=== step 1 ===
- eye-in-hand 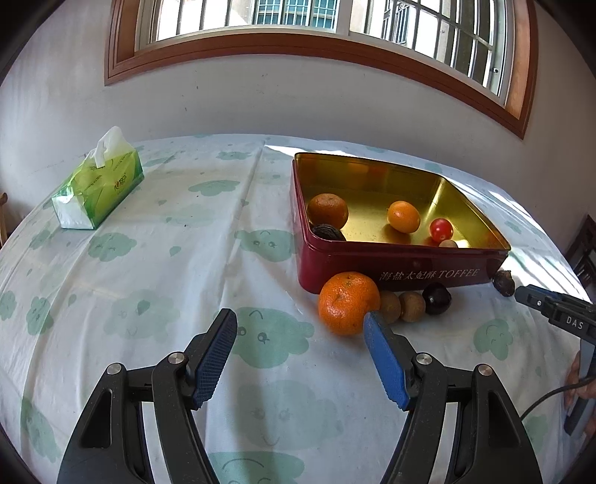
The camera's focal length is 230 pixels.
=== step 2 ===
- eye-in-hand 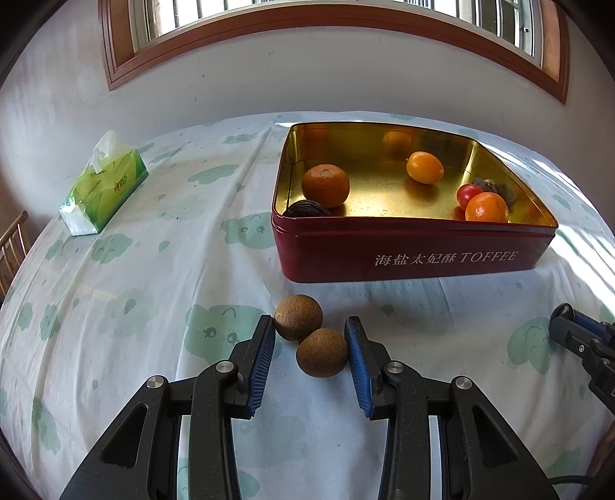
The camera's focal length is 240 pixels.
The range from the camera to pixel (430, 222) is 4 inches.
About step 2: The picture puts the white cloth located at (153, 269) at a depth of 7 inches.
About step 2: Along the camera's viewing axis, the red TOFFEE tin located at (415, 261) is 5 inches out.
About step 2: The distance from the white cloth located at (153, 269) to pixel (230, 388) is 6 inches.
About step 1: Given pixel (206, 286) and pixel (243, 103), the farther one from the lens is pixel (243, 103).
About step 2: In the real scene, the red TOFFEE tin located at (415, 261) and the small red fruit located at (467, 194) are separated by 4 inches, point to point.
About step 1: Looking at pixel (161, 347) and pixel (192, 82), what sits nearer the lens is pixel (161, 347).
